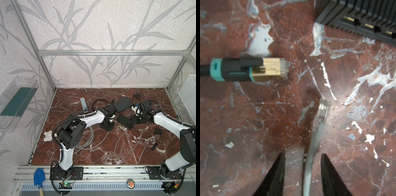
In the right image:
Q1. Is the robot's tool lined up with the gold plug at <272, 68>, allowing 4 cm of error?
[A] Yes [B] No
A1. B

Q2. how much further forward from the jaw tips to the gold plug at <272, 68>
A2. 0.008 m

